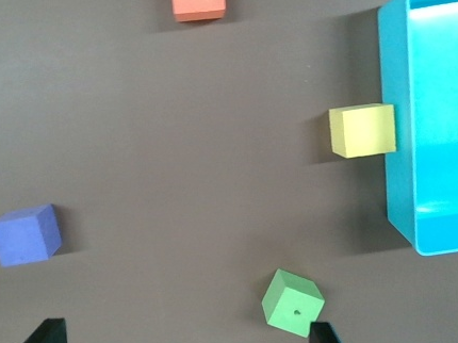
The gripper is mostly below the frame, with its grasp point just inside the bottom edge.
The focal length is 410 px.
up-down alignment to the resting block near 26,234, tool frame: 5.1 centimetres down
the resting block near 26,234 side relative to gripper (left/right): left
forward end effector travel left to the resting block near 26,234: 35.8 centimetres
